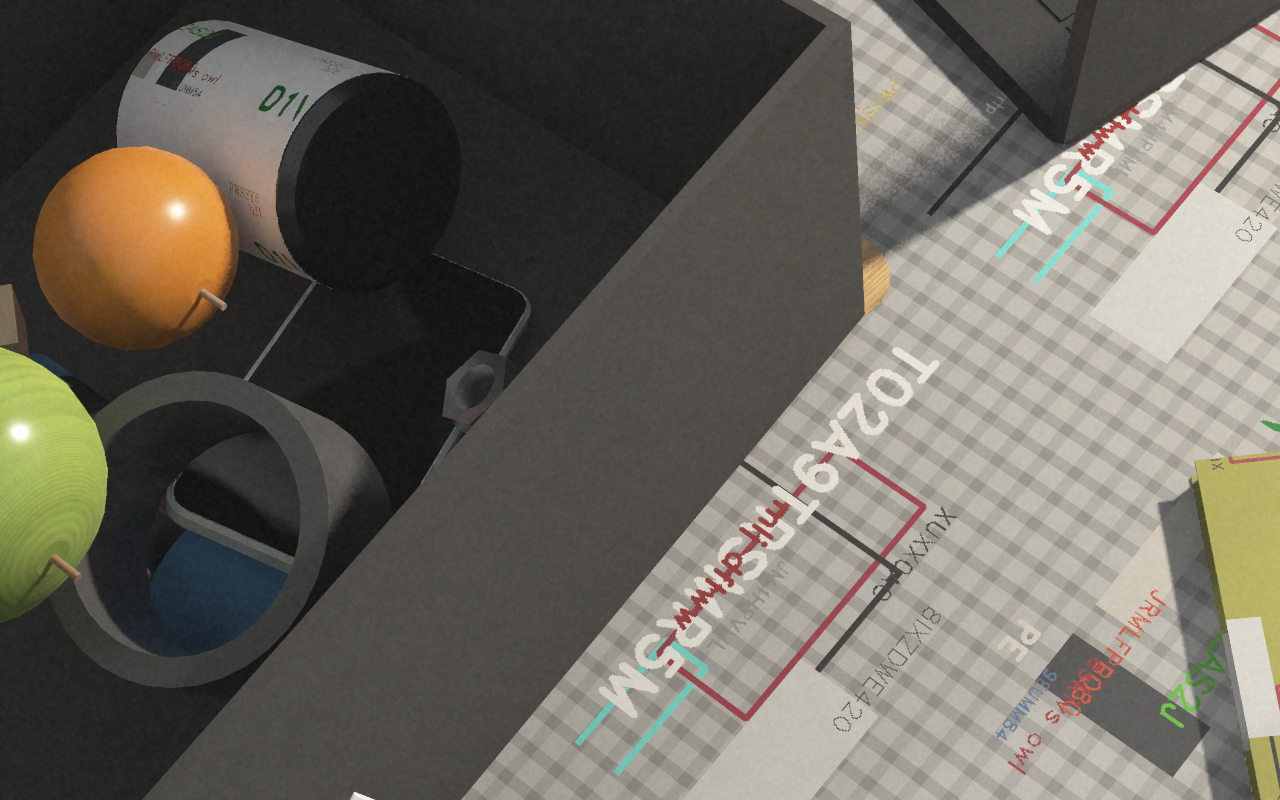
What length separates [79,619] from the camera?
0.70 meters

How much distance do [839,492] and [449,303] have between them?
151mm

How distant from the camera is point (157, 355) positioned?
858 millimetres

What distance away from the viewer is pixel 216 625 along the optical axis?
76.0 centimetres

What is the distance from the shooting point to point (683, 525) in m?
0.80

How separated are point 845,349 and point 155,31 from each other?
301 mm

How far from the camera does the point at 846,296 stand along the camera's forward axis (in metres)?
0.81

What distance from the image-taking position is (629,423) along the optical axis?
716mm

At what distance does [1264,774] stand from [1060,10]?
294 millimetres

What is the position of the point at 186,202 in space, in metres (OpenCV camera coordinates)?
(-0.143, -0.062, 0.758)

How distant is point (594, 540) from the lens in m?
0.74

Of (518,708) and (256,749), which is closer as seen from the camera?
(256,749)

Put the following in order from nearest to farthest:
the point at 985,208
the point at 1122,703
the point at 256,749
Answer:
the point at 256,749 → the point at 1122,703 → the point at 985,208

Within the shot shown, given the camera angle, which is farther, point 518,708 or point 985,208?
point 985,208

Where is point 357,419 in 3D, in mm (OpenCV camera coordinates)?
(-93, 6, 791)

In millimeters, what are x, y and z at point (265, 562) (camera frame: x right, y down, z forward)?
(-118, 51, 753)

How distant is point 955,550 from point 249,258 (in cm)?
27.8

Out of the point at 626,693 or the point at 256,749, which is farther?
the point at 626,693

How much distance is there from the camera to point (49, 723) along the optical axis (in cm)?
79.6

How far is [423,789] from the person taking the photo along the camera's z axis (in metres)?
0.74

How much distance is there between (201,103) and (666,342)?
20.0 cm

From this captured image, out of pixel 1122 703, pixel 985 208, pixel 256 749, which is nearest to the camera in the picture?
pixel 256 749

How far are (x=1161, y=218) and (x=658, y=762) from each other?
263 mm
